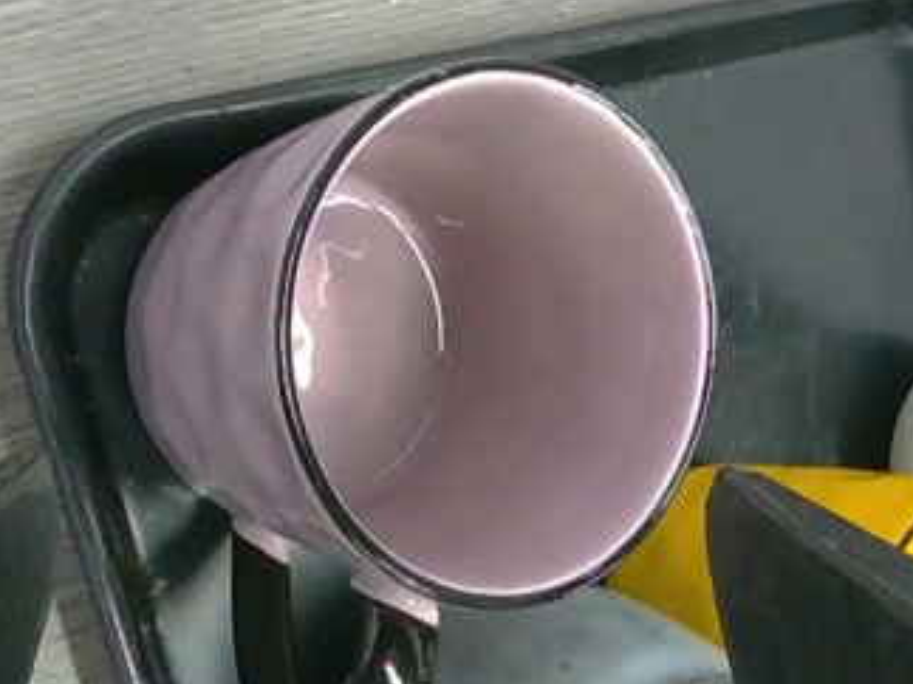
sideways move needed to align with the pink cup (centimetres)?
Right 0.9 cm

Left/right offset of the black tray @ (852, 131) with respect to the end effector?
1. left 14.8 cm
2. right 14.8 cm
2

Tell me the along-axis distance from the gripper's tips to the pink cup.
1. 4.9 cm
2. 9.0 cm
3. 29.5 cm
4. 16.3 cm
2

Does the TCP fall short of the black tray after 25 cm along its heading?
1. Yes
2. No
2

